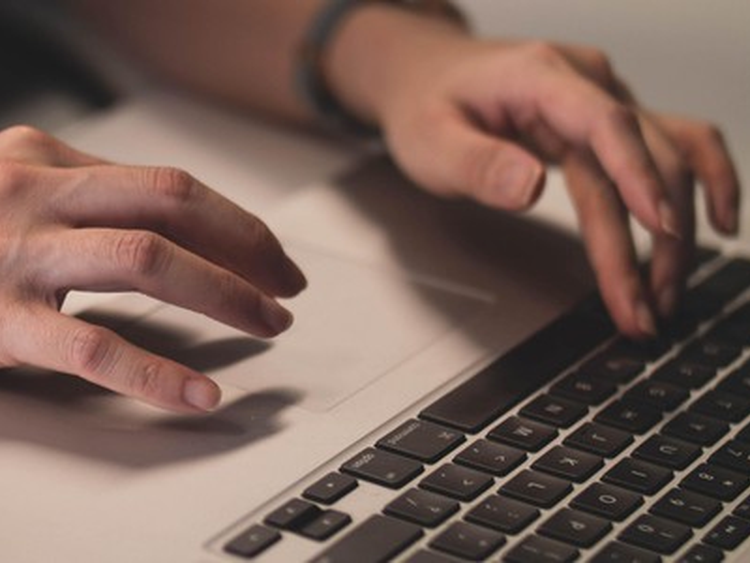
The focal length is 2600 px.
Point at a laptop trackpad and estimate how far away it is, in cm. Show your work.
Position in the image: (319, 334)
Endpoints: (79, 316), (484, 304)
Span in pixels = sqrt((484 - 79)^2 + (316 - 304)^2) = 405 px
Actual span: about 13.0 cm
Depth = focal length * actual span / span in pixels = 2600 * 13.0 / 405 = 83.5 cm
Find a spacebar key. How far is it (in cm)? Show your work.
Position in the image: (520, 372)
Endpoints: (432, 421), (606, 319)
Span in pixels = sqrt((606 - 432)^2 + (421 - 319)^2) = 202 px
Actual span: about 6.3 cm
Depth = focal length * actual span / span in pixels = 2600 * 6.3 / 202 = 81.1 cm
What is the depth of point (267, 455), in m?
0.757
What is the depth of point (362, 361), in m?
0.819
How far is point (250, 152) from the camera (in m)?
1.026
